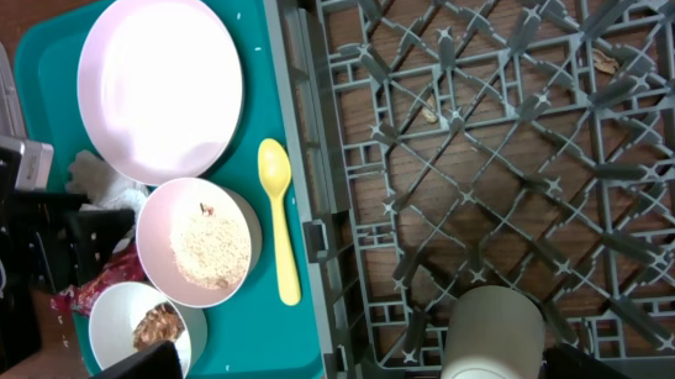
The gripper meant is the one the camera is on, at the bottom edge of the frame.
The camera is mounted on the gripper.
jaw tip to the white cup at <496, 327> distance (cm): 20
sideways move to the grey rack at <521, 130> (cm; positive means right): +13
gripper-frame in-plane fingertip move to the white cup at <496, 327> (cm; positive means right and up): (+9, -11)
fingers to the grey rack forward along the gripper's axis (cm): 25
